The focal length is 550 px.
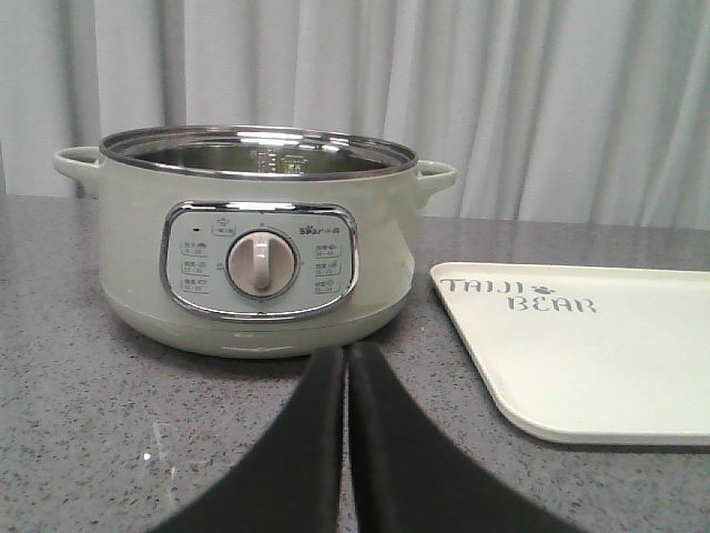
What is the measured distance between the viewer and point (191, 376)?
36.1 centimetres

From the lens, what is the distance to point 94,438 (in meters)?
0.301

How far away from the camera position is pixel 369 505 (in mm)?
81

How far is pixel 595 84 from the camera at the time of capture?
73.4cm

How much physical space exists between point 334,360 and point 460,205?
0.716 meters

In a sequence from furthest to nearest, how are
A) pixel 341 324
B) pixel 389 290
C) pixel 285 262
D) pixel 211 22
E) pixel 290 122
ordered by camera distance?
1. pixel 290 122
2. pixel 211 22
3. pixel 389 290
4. pixel 341 324
5. pixel 285 262

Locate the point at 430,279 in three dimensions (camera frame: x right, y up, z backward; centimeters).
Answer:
(8.9, -3.5, -55.4)

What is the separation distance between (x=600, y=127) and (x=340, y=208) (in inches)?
22.12

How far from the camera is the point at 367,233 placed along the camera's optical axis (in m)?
0.357

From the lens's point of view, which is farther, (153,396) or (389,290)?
(389,290)

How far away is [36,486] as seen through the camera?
10.47 inches

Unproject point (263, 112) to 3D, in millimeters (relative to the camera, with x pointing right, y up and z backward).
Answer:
(-109, 183, -767)

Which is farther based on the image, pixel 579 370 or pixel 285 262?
pixel 579 370

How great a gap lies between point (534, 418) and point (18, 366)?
326 millimetres

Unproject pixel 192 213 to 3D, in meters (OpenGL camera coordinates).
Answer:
(-0.087, 0.018, -0.321)

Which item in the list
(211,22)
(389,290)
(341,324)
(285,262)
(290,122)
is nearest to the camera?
(285,262)

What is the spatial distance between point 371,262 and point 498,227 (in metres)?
0.443

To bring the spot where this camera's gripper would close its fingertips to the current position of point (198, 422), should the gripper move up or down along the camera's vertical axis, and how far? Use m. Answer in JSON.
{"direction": "down", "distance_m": 0.072}

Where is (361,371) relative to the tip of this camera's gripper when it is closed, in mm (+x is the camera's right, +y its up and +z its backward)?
(3, 6, 18)

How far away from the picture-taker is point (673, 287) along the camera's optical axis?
553 millimetres

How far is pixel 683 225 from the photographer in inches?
32.39

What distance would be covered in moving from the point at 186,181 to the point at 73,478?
0.164 metres

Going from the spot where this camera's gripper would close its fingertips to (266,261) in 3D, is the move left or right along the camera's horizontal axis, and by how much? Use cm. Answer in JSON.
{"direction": "left", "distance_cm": 4.4}

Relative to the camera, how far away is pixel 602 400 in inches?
13.75

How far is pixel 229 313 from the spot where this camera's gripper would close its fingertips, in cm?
22.2

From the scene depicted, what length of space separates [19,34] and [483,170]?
2.076 ft
